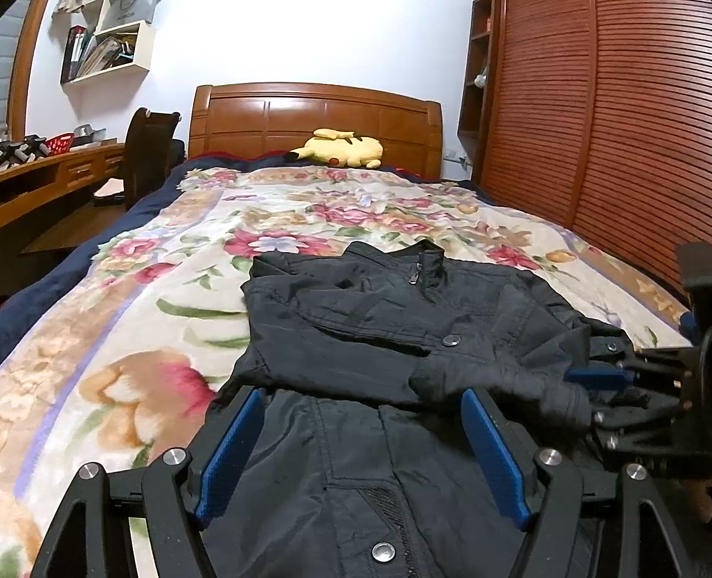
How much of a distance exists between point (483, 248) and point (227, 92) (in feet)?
4.859

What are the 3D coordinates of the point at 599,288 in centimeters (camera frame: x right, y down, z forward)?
(50.2, -1.0, 54.3)

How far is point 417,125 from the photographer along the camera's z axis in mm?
1623

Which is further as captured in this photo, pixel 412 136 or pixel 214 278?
pixel 412 136

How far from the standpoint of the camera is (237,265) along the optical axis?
471mm

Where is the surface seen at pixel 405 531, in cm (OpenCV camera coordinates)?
(2.7, 13.4, 14.5)

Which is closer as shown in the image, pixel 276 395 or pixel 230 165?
pixel 276 395

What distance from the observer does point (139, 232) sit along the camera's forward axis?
2.025ft

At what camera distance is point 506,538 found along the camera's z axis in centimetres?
13.3

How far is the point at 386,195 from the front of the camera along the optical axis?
1.175 meters

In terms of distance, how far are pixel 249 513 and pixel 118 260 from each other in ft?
1.728

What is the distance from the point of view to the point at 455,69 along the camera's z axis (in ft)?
5.108

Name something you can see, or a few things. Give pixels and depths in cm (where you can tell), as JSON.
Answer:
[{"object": "wooden headboard", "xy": [313, 113], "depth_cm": 148.3}, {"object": "yellow plush toy", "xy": [338, 147], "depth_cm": 140.6}, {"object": "black jacket", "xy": [370, 324], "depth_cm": 32.9}, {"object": "desk", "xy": [27, 181]}, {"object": "slatted wardrobe", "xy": [660, 113]}, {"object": "floral bedspread", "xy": [170, 292], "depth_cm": 38.2}]

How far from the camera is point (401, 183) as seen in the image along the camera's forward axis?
1350mm

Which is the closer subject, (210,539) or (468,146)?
(210,539)

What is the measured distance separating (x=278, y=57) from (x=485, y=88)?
3.467 ft

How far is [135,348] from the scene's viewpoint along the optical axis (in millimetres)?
277

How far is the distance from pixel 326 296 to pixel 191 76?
1.706 meters
